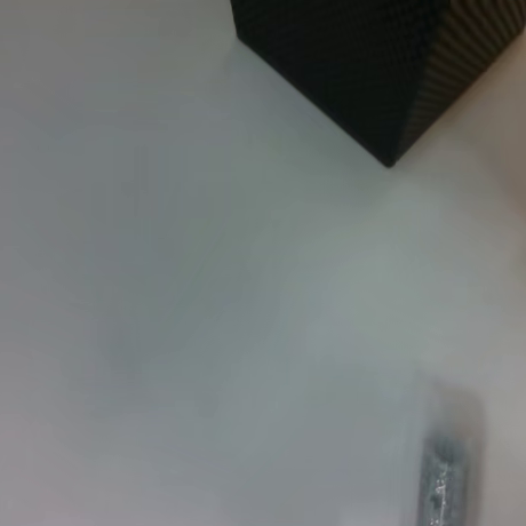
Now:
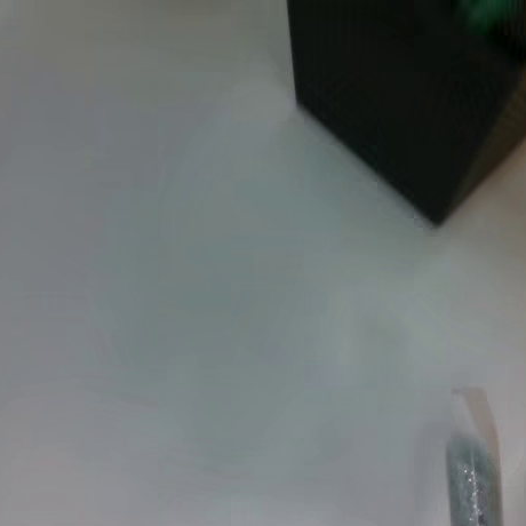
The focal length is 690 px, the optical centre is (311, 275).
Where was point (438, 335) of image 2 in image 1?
[395, 281]
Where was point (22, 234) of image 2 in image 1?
out of view
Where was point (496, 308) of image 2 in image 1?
[456, 250]
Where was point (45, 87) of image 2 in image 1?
out of view
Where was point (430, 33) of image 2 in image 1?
out of view
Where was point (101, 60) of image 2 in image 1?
out of view
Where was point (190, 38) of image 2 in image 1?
out of view
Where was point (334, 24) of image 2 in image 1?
out of view
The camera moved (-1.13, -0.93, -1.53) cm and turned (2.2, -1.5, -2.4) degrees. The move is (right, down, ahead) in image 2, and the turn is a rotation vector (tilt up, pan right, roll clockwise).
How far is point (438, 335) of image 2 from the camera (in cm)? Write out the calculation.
Match in image 1: (395, 281)
Lens distortion: small
Without the rotation = (395, 281) rotated by (-2.2, 1.5, 2.4) degrees = (413, 311)
Parallax in x = 413 - 438 = -25 px
Pixels from centre = 413 - 311 = 102 px
Depth = (focal length · move right - pixels from centre · move ahead) / parallax = (690 · (-1.13) - 102 · (-1.53)) / (-25) = (-779.7 - (-156.06)) / (-25) = -623.64 / (-25) = 24.9 cm
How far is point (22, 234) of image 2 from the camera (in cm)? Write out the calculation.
Match in image 1: out of view, so can't triangulate
Depth by eye ≈ 25.9 cm
